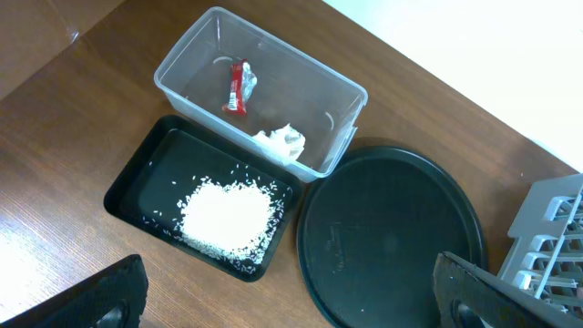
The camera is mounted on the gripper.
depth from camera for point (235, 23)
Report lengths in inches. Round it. ~20 inches
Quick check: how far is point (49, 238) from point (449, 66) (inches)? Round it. ~32 inches
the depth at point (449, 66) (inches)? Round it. ~26 inches
